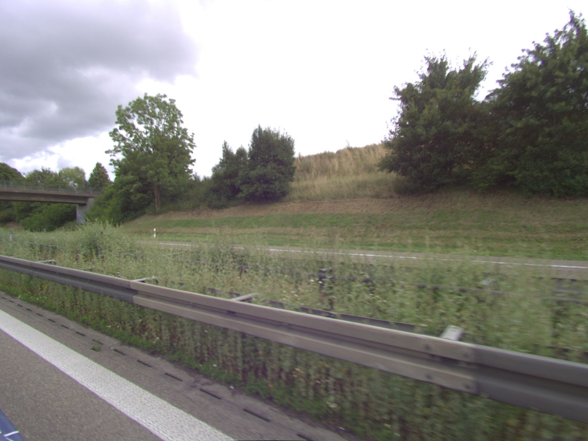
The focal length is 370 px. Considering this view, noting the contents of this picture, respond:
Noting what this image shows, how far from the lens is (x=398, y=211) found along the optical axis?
70.7 feet

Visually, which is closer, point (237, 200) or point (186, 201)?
point (237, 200)

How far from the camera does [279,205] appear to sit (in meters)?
28.6

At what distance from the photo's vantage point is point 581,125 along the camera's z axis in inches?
616

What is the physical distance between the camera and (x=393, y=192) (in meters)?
23.2

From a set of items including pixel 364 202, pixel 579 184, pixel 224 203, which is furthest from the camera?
pixel 224 203

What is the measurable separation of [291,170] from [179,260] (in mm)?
22847

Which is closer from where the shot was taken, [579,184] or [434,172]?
[579,184]

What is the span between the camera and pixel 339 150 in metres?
36.4

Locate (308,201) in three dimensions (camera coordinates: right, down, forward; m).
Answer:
(1.06, -1.36, 26.95)

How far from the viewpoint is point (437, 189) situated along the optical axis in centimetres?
2169

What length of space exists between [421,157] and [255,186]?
1189 centimetres

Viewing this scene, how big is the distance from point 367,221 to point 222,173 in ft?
50.0

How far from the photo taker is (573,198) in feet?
56.0

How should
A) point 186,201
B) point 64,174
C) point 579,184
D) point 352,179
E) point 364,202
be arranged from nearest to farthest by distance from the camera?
point 579,184 → point 364,202 → point 352,179 → point 186,201 → point 64,174

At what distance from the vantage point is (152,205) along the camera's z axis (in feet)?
132

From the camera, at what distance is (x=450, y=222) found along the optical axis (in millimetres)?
18879

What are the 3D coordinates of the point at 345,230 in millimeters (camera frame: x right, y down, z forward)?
(3025, 611, 21997)

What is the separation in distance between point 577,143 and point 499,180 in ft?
12.3

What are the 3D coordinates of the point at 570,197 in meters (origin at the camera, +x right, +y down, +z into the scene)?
(12.31, -1.01, 17.17)

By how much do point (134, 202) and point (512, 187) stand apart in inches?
1446

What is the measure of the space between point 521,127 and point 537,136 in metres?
1.33

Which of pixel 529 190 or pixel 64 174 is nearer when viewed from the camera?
pixel 529 190
